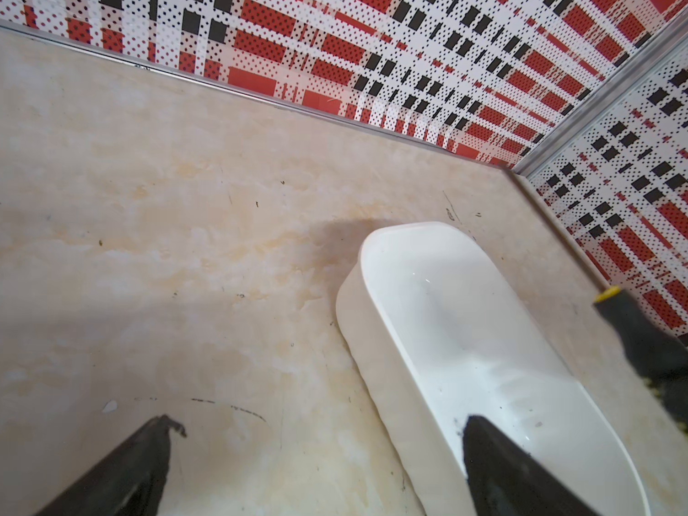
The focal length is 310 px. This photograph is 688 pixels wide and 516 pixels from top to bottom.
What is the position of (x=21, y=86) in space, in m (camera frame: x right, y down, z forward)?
(-0.290, -0.144, 0.247)

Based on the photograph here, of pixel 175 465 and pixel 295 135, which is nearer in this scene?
pixel 175 465

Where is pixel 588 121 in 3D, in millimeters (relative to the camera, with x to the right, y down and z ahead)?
(517, -272, 715)

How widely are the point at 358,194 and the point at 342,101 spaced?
19.3 centimetres

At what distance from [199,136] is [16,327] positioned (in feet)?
0.767

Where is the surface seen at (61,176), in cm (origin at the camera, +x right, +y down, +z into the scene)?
(-22.0, -5.9, 21.6)

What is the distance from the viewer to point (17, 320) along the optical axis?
15.7 cm

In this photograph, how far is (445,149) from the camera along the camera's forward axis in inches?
25.86

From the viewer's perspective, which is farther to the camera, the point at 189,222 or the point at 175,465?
the point at 189,222

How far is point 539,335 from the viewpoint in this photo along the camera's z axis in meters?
0.280

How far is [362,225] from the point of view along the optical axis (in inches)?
14.36

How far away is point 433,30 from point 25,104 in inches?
19.76

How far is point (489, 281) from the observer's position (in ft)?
1.015

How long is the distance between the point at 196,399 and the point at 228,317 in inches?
2.22

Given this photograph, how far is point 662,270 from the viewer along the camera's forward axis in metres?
0.628

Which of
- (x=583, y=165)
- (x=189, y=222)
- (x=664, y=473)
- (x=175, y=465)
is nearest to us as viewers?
(x=175, y=465)

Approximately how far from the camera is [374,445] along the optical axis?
22.0 cm

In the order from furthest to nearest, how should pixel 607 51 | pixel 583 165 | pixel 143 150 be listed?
pixel 583 165, pixel 607 51, pixel 143 150

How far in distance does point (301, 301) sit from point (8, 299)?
0.189 meters

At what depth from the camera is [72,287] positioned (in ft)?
0.589

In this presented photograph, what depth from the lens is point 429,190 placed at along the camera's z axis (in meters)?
0.498

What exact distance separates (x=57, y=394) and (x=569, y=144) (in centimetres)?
93.9

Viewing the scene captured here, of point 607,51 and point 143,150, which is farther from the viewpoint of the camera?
point 607,51
